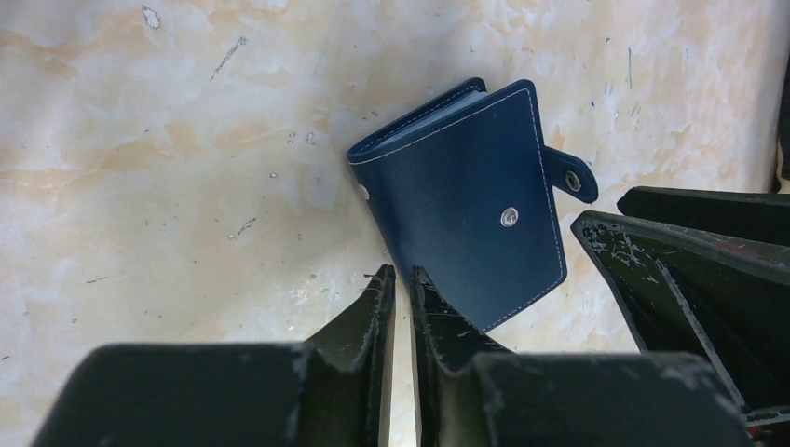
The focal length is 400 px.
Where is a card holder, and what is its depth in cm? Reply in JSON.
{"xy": [456, 168], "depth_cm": 15.6}
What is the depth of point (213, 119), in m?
0.130
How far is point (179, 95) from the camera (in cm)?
12.3
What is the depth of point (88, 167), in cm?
11.6
